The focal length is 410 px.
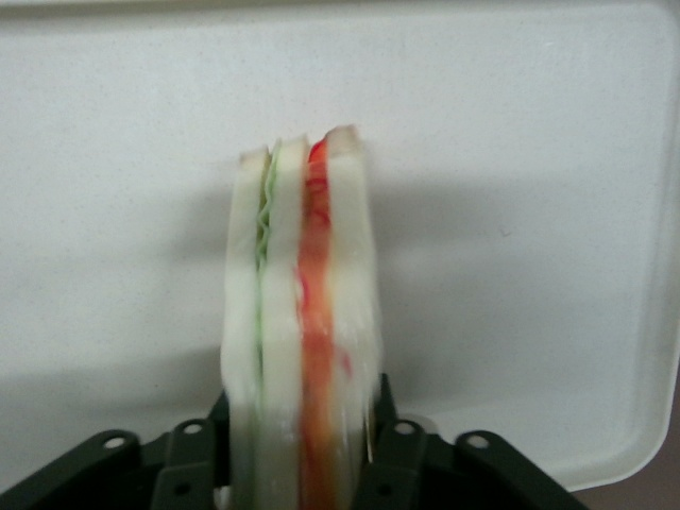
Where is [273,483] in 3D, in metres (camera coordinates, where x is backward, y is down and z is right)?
(-0.120, 0.065, -0.020)

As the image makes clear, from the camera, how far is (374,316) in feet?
0.427

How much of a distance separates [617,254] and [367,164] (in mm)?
141

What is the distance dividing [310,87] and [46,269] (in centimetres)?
13.5

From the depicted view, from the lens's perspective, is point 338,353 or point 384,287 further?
point 384,287

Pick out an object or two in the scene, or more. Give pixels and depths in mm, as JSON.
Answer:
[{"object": "sandwich", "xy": [301, 319], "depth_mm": 127}]

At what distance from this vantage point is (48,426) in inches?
7.48

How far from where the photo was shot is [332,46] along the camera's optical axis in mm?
167

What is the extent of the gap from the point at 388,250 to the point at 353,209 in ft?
0.184

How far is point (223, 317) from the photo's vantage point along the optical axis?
18.9 centimetres

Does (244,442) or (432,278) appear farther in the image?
(432,278)

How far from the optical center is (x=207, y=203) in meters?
0.176

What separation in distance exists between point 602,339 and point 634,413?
0.058 metres

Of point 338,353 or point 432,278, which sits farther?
point 432,278

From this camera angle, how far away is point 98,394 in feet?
0.623

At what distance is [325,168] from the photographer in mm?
151

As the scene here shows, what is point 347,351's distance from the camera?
0.125 m

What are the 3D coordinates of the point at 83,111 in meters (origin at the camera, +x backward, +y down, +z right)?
(-0.160, -0.058, -0.101)
